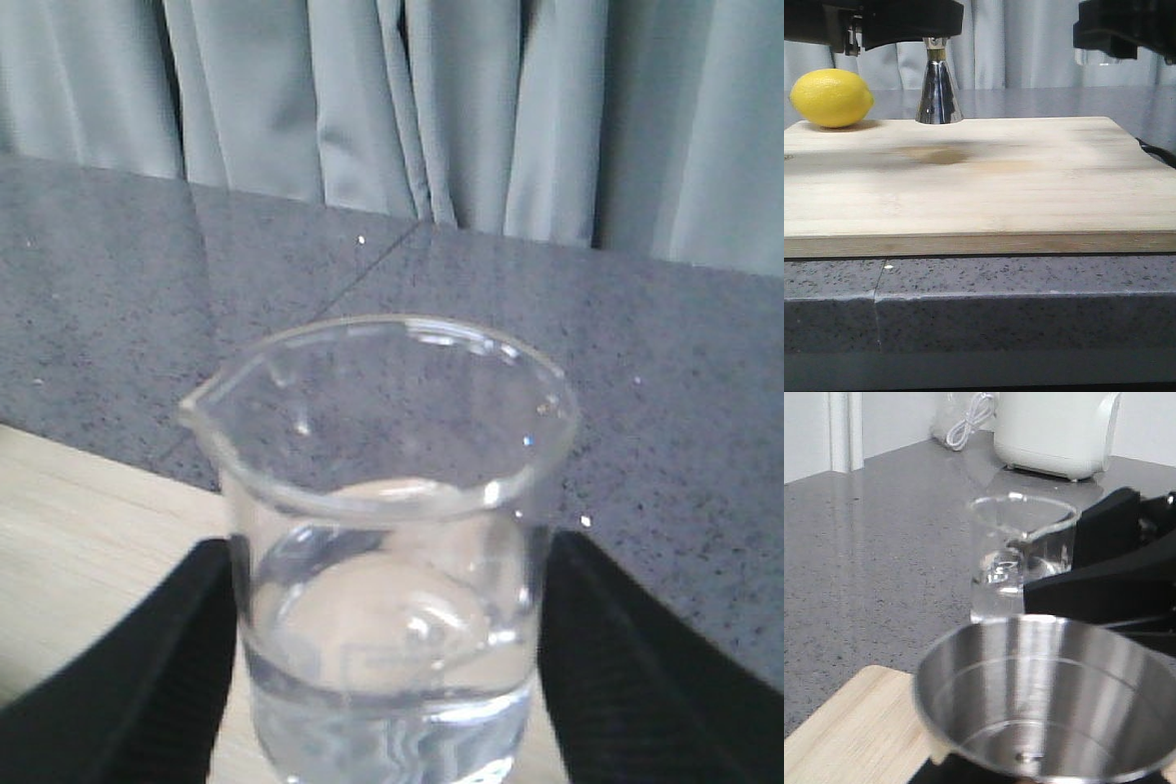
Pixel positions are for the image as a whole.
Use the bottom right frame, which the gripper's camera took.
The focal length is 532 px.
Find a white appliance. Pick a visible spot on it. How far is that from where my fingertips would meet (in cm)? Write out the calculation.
Where the fingertips would meet: pixel (1037, 781), depth: about 11.6 cm
White appliance: pixel (1054, 430), depth: about 92.8 cm
Forward = object depth - fingertip depth = 92.8 - 11.6 = 81.2 cm
Right of the fingertips: about 2.6 cm
Down from the fingertips: about -37.9 cm
Distance = sqrt(forward^2 + right^2 + down^2) = sqrt(81.2^2 + 2.6^2 + (-37.9)^2) = 89.6 cm
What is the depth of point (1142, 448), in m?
1.27
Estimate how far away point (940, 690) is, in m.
0.10
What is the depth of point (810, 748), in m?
0.28
